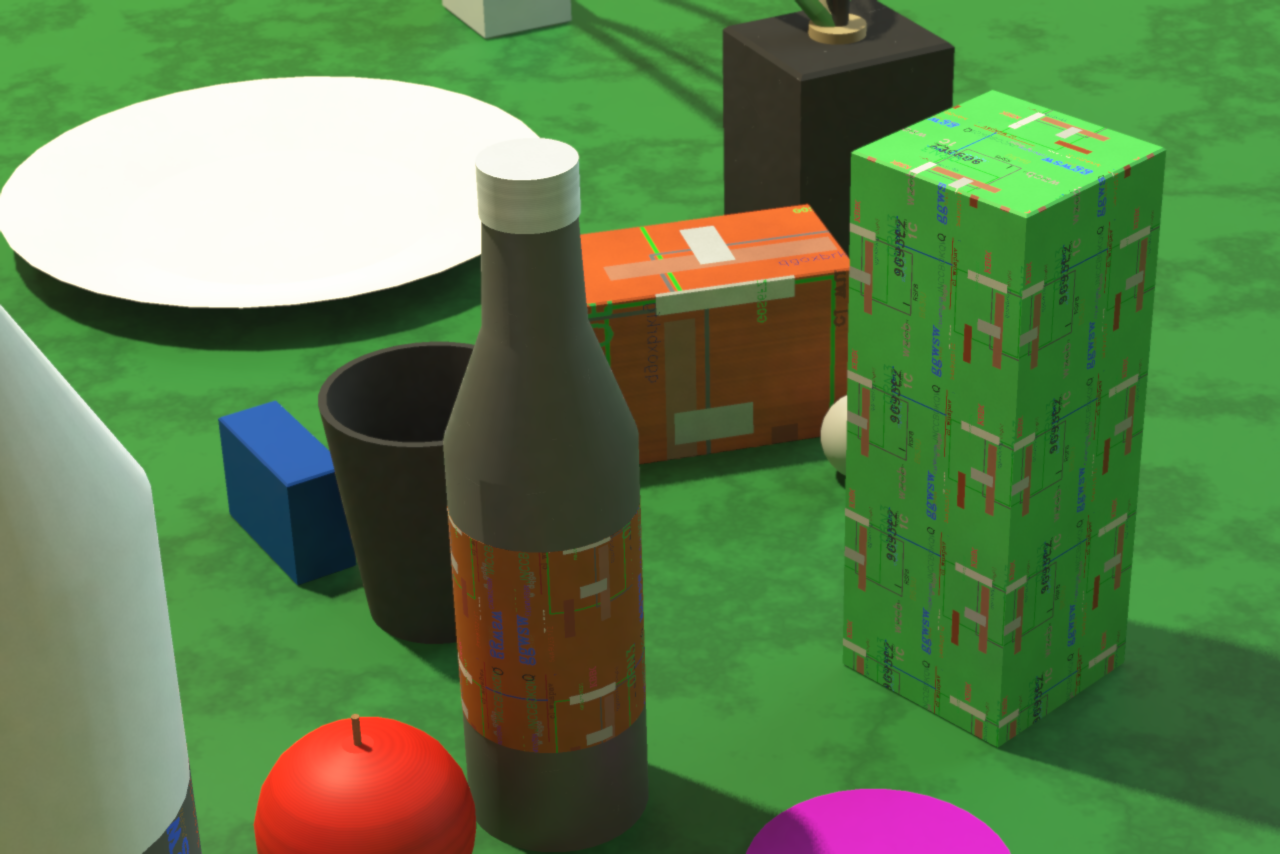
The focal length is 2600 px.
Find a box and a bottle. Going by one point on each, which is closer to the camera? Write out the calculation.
Box: pixel (285, 492), depth ≈ 96.1 cm
Bottle: pixel (545, 529), depth ≈ 77.9 cm
Compare the depths: 77.9 < 96.1
Closer: bottle
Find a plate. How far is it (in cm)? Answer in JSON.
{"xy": [259, 192], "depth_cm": 128.3}
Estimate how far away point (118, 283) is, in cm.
117.2
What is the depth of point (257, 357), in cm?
114.1
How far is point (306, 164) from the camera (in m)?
1.31
